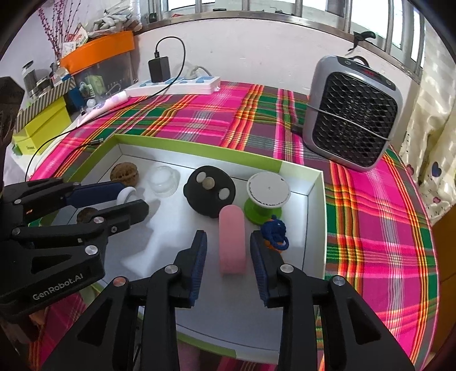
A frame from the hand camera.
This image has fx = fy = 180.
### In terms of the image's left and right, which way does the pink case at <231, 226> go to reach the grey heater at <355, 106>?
right

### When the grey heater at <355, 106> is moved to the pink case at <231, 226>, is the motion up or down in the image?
down

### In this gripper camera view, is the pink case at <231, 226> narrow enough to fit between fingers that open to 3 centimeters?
yes

